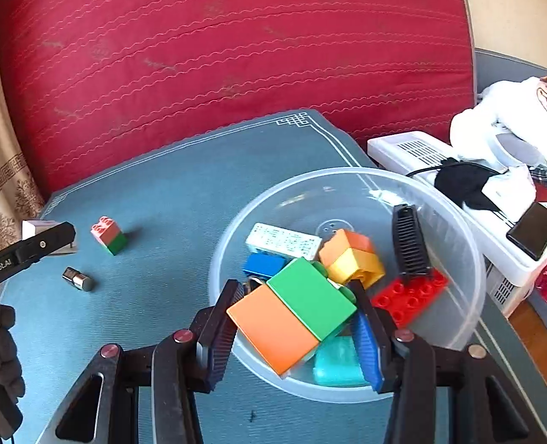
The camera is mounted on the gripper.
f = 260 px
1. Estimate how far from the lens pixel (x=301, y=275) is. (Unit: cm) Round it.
It's 10 cm away.
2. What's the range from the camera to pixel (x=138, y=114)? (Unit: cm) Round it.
Pixel (x=138, y=114) sits about 58 cm away.
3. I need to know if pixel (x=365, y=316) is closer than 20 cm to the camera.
yes
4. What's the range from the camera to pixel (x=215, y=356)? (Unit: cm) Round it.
Maybe 7 cm.
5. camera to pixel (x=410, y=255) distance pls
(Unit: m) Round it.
That's 0.17 m.
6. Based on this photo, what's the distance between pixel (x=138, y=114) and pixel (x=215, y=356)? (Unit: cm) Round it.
~69 cm
